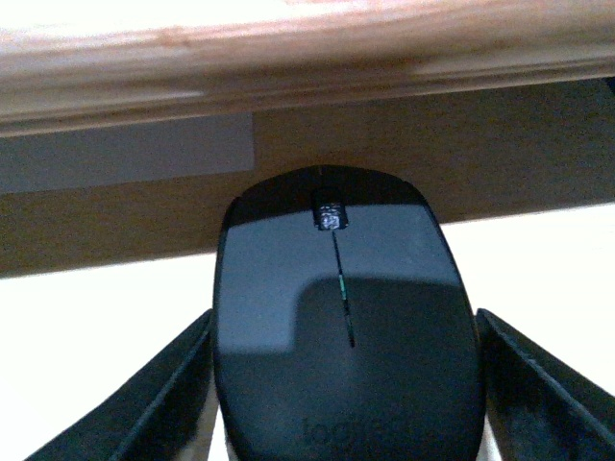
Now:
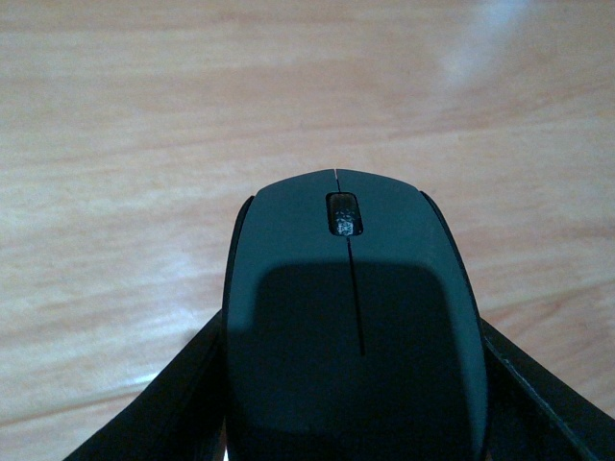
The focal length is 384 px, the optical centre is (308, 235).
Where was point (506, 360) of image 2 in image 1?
on the gripper
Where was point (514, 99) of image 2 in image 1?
out of view
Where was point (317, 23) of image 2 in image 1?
out of view
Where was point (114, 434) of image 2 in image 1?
on the gripper
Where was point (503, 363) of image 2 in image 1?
on the gripper
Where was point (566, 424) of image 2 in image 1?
on the gripper
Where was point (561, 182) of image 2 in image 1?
out of view
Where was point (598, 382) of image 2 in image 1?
out of view
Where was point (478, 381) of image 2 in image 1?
on the gripper
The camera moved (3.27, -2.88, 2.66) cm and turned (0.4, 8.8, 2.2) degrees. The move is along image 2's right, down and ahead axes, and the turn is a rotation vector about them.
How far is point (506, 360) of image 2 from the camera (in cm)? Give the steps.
Match in image 1: it moves with the camera, so can't triangulate
Estimated depth ≈ 7.6 cm
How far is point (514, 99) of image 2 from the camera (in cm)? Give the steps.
Match in image 1: out of view, so can't triangulate
Estimated depth ≈ 16.4 cm
